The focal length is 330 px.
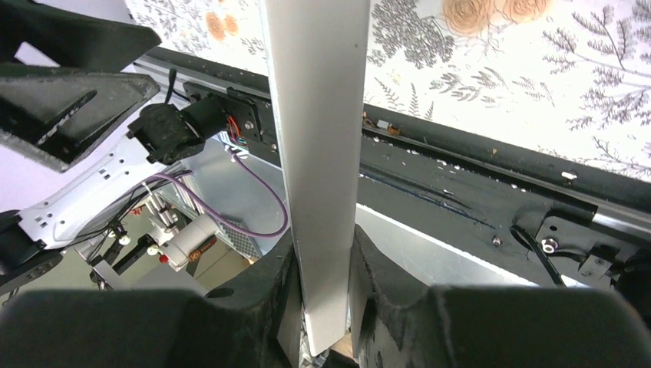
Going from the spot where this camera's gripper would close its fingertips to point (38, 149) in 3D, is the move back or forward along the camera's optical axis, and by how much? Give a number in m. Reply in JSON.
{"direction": "forward", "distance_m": 0.054}

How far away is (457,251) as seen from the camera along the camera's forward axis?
1.375 ft

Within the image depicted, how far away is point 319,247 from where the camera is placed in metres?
0.110

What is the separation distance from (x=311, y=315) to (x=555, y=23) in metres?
0.257

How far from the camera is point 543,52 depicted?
0.808 feet

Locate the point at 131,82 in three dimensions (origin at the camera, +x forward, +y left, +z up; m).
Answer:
(0.211, 0.126, 0.068)

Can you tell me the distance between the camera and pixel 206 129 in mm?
551

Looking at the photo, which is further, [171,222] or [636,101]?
[171,222]

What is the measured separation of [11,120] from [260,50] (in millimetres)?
302

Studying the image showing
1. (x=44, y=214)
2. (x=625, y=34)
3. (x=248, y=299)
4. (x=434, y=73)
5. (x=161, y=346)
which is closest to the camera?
(x=161, y=346)

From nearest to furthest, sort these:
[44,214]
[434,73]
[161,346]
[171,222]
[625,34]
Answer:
[161,346]
[625,34]
[434,73]
[44,214]
[171,222]

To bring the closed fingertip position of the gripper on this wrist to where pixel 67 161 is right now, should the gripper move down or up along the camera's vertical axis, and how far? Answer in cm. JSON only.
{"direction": "up", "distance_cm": 3.6}

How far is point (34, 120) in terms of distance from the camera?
203mm

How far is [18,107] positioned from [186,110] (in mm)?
355

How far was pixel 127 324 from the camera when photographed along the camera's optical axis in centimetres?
3.2

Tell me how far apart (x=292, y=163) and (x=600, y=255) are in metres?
0.338

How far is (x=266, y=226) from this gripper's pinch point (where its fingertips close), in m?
0.641

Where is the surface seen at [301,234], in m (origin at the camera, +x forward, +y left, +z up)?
(0.104, 0.009, -0.015)

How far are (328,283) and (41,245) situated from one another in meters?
0.516

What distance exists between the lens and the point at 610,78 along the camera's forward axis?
230 mm

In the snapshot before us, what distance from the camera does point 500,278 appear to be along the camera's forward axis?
15.68 inches

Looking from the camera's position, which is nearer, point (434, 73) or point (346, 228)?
point (346, 228)

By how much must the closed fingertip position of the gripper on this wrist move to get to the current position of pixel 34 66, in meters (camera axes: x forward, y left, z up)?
(0.041, 0.170, 0.089)

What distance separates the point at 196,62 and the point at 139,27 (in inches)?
13.45

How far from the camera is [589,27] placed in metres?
0.222

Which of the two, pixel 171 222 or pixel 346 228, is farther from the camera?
pixel 171 222

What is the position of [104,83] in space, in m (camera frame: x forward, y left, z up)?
(0.204, 0.139, 0.065)
